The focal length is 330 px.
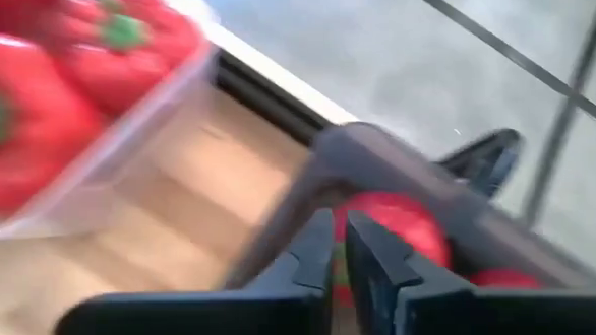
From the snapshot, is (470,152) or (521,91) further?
(521,91)

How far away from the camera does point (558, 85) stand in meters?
1.526

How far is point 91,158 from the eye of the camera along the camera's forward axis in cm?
13.8

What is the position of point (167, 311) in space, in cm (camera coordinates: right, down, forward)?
(-1.4, 1.5, 3.5)

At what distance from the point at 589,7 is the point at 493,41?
2.484ft

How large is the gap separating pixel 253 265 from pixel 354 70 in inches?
50.36

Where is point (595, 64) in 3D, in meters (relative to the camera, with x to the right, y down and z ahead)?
(1.540, -0.535, 1.620)

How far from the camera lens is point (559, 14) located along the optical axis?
5.535ft

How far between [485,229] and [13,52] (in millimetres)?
233

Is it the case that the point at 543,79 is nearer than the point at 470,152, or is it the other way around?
the point at 470,152

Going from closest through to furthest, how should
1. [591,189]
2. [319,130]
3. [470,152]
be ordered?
[319,130], [470,152], [591,189]

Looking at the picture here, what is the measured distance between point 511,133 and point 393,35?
133.5cm

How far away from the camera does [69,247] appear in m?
0.200

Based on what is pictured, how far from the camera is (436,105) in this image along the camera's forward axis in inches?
53.19

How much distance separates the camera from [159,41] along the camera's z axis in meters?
0.165

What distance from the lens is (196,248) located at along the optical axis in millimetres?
211

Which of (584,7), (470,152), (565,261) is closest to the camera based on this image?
(565,261)

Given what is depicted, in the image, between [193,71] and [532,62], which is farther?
[532,62]

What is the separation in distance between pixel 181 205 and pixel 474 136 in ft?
4.583

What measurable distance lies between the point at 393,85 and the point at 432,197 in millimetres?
1262

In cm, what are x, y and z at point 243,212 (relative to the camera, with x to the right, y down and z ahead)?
(-3.6, 3.0, 22.2)

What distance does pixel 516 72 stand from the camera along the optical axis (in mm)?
1499

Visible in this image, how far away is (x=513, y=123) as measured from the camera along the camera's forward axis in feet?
4.616
